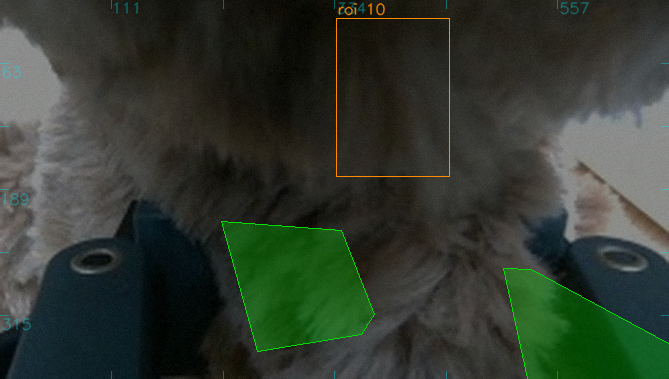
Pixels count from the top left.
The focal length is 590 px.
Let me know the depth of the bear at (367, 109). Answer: around 0.064 m
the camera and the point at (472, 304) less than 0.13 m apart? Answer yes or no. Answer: yes
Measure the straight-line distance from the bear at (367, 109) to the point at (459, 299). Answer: around 0.025 m
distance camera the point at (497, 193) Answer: around 0.078 m
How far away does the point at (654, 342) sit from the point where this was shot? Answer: around 0.063 m
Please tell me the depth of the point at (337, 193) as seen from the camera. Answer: around 0.073 m
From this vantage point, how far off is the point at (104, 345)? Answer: around 0.059 m
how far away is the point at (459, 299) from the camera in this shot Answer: around 0.071 m
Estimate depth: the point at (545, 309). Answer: around 0.074 m
